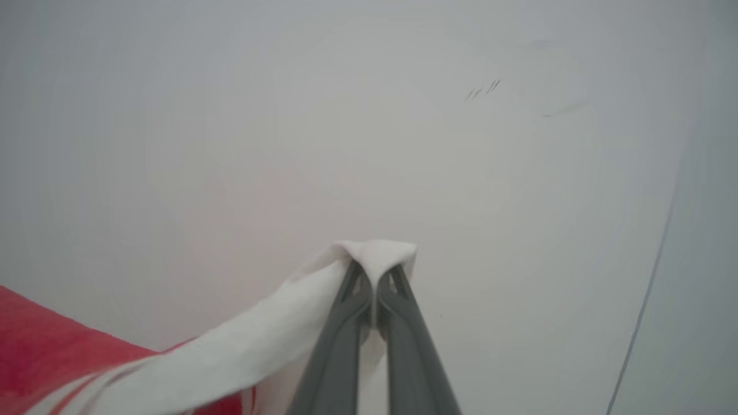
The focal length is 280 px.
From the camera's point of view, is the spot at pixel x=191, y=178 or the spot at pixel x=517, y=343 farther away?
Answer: The spot at pixel x=191, y=178
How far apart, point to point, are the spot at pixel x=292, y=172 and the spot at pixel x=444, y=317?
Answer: Approx. 27.1cm
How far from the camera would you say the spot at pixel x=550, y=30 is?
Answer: Approx. 37.0cm
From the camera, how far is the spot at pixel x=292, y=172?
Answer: Approx. 38.9cm
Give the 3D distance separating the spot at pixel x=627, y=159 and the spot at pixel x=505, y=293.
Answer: Approx. 23.0cm
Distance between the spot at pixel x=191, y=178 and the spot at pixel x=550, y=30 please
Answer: Approx. 52.4cm
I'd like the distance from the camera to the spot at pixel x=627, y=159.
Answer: Approx. 35.6cm
